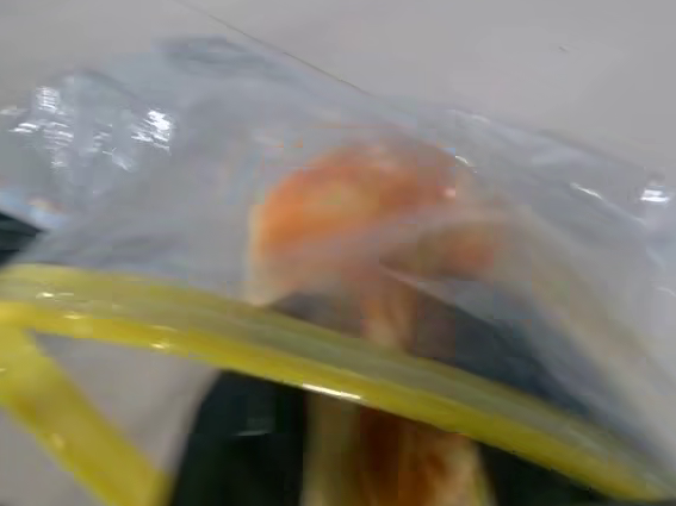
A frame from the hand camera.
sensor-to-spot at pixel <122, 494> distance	10.4cm.
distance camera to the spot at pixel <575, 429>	6.9cm.
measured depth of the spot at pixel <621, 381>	12.3cm.
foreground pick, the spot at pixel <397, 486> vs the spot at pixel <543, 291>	The spot at pixel <397, 486>.
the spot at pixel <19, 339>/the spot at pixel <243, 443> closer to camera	The spot at pixel <243, 443>.
